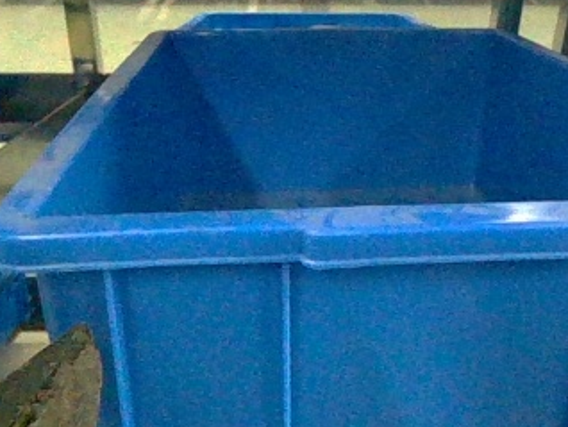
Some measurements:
In the comparison between pixel (227, 393) and pixel (317, 192), the closer to the camera is pixel (227, 393).
Pixel (222, 268) appears at a camera distance of 26.9 cm.
Between pixel (463, 318) and pixel (208, 106), the one that lies farther from the camera is pixel (208, 106).
In camera coordinates, pixel (483, 311) has a depth of 28.3 cm.
